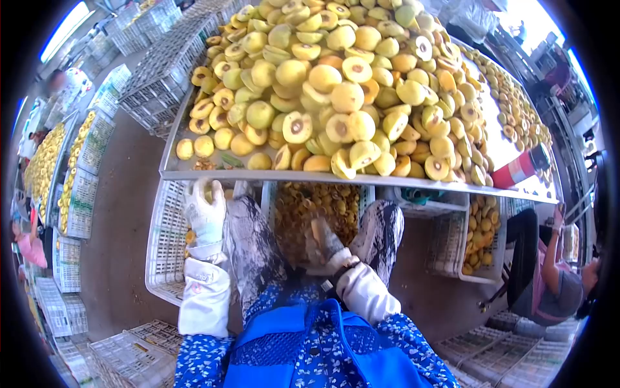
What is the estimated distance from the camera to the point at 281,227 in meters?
0.726

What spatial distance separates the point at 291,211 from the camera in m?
0.726

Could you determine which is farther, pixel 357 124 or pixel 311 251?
pixel 311 251

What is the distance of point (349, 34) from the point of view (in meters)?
0.311

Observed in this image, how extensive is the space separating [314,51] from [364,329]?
1.780ft

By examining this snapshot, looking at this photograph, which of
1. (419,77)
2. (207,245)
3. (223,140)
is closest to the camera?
(207,245)

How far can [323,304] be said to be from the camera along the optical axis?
0.323 metres

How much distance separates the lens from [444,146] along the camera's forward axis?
374 mm

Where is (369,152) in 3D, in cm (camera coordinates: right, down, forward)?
(11.7, -9.1, 35.6)

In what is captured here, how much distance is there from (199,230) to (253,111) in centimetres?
28.5

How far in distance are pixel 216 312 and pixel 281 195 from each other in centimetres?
50.6

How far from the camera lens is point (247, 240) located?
0.465 meters

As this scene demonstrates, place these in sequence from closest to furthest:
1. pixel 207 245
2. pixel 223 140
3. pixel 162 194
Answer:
pixel 207 245
pixel 223 140
pixel 162 194

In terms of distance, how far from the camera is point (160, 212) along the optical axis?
0.605m

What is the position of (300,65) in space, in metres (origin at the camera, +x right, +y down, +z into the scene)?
(-0.016, -0.280, 0.339)

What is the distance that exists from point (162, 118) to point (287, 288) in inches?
30.59

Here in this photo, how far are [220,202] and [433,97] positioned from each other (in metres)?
0.509

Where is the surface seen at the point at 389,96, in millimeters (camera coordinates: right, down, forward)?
(179, -230, 368)

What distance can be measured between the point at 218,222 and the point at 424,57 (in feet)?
1.978

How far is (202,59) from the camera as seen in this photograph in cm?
53.9

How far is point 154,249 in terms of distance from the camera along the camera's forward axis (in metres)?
0.562

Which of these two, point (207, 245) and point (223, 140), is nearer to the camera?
point (207, 245)

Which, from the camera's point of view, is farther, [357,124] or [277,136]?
[277,136]
